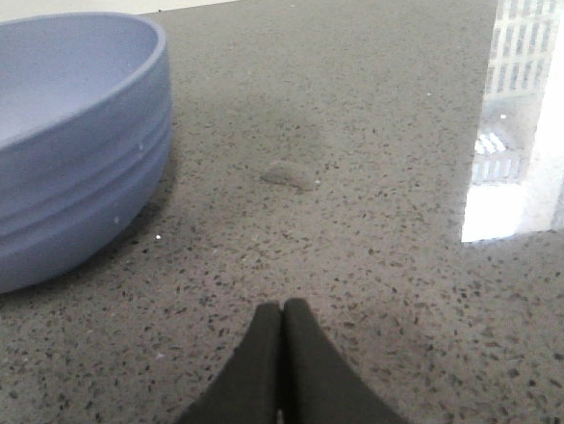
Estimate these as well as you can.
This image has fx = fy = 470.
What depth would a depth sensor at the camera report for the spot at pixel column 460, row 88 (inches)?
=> ~11.2 inches
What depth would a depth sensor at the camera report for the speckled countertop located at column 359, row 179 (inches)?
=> ~8.7 inches
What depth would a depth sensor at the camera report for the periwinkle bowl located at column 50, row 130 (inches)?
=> ~5.3 inches
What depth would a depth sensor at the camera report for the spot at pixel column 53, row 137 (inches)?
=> ~5.4 inches
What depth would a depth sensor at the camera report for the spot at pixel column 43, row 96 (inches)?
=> ~10.3 inches
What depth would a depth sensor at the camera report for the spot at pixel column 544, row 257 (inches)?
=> ~6.7 inches
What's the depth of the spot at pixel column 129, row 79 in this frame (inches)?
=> ~6.1 inches
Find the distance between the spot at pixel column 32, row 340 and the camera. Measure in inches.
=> ~6.5 inches
